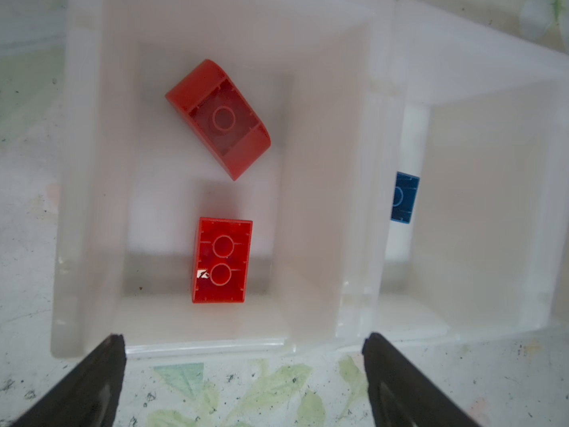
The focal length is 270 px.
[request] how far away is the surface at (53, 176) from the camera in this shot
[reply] around 136 mm
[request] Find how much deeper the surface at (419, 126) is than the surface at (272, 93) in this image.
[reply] around 49 mm
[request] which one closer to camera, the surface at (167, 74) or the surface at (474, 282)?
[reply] the surface at (167, 74)
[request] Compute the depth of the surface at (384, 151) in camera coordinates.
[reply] around 123 mm
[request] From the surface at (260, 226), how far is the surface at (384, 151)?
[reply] around 94 mm
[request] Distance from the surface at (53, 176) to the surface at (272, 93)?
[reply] around 140 mm
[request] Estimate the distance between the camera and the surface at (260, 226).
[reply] around 187 mm
